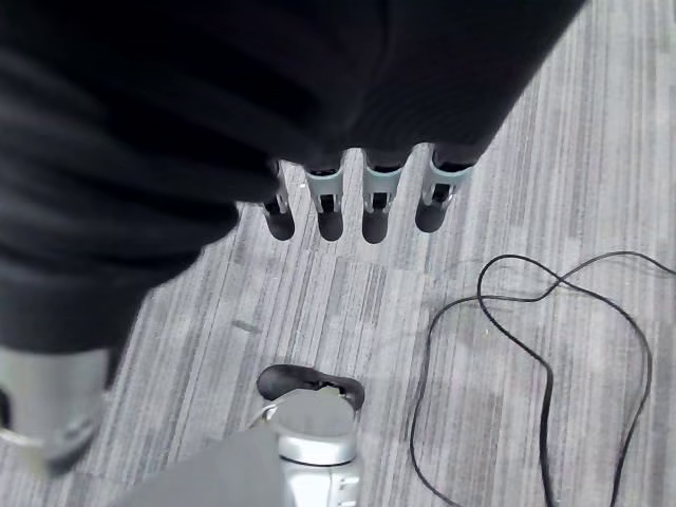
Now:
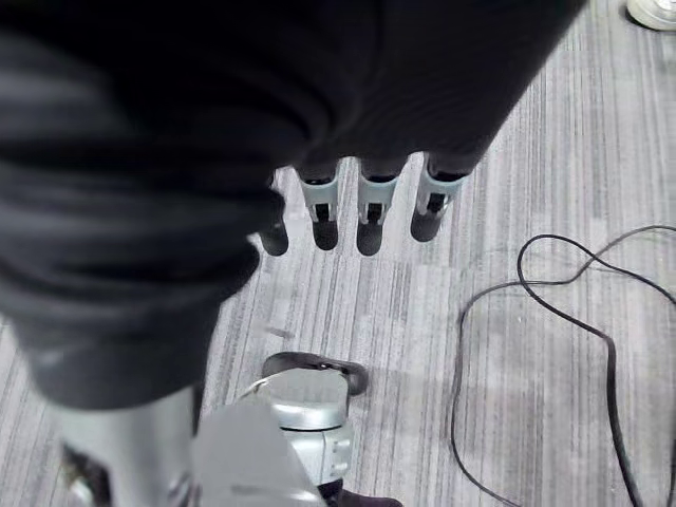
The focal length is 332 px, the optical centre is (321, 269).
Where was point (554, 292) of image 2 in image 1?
[522, 307]
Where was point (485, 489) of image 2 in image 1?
[438, 493]
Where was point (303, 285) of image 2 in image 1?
[275, 279]
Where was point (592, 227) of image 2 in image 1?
[566, 246]
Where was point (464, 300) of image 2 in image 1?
[435, 308]
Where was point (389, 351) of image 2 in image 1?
[357, 353]
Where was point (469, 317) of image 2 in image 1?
[438, 325]
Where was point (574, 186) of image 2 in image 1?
[553, 203]
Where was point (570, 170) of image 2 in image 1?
[552, 186]
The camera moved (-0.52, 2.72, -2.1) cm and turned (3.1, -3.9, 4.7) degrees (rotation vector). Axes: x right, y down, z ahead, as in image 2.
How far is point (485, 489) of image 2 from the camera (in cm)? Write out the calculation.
Match in image 1: (438, 493)
Lens distortion: small
With the camera's turn undone = (438, 493) rotated by (-3.1, 3.9, -4.7) degrees = (490, 515)
Shift in y = 515 - 489 = 26 px
Pixels from centre = 515 - 269 = 246 px
Depth = (focal length × move down - pixels from centre × move ahead) / shift = (332 × 2.72 - 246 × (-2.1)) / 26 = (903.04 - (-516.6)) / 26 = 1419.64 / 26 = 54.6 cm
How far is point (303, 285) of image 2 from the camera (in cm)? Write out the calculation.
Match in image 1: (275, 279)
Lens distortion: small
With the camera's turn undone = (275, 279) rotated by (-3.1, 3.9, -4.7) degrees = (299, 300)
Shift in y = 300 - 285 = 15 px
Pixels from centre = 300 - 269 = 31 px
Depth = (focal length × move down - pixels from centre × move ahead) / shift = (332 × 2.72 - 31 × (-2.1)) / 15 = (903.04 - (-65.1)) / 15 = 968.14 / 15 = 64.5 cm
